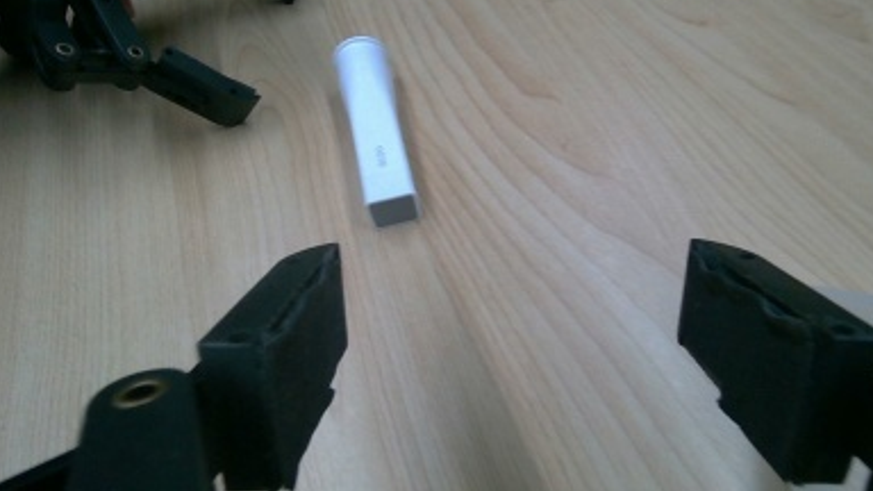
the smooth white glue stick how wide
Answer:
19 millimetres.
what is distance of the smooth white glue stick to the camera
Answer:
214 millimetres.
